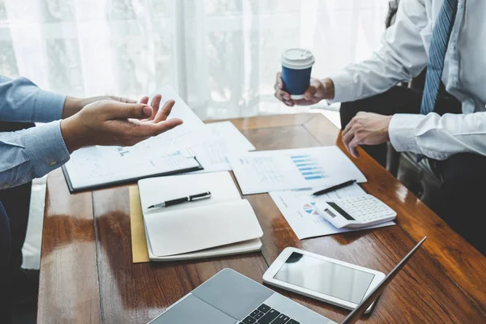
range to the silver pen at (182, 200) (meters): 1.58
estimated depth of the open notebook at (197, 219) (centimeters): 151
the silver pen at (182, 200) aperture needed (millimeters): 12
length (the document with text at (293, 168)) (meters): 0.28
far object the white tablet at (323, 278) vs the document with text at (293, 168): document with text
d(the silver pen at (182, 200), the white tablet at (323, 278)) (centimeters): 36
